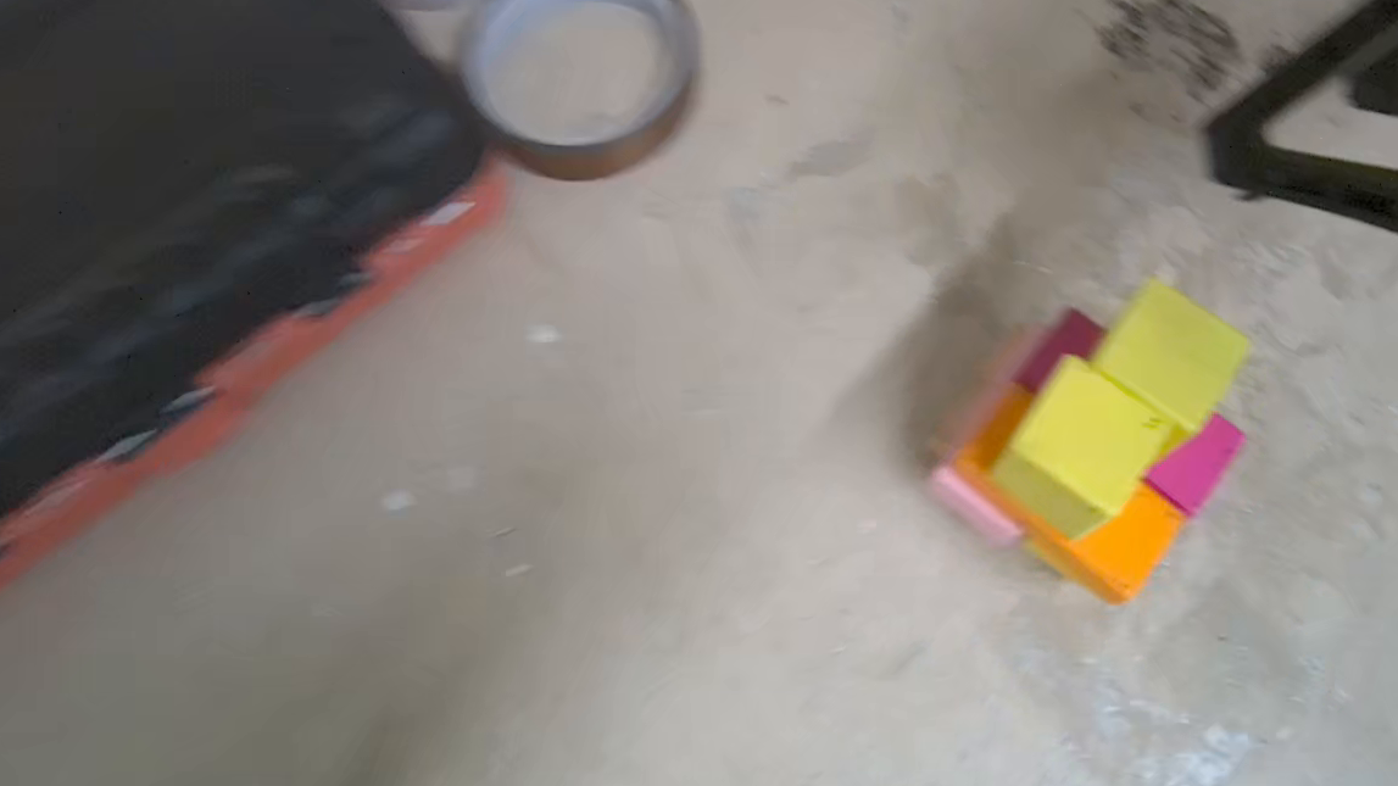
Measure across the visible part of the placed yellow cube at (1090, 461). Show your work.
True size ≈ 3.1 cm
Edges: (1025, 416), (1135, 492)
Size in the image = sqrt((1135 - 1025)^2 + (492 - 416)^2) = 134 px
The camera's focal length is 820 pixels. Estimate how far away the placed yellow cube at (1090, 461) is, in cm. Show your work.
Distance from the camera = focal length * true size / size in the image = 820 * 3.1 / 134 = 19.0 cm
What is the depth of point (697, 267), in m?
0.305
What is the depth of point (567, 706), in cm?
25.3
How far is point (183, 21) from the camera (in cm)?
27.4
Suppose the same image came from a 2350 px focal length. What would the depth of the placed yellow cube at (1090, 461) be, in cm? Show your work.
Distance from the camera = focal length * true size / size in the image = 2350 * 3.1 / 134 = 54.4 cm
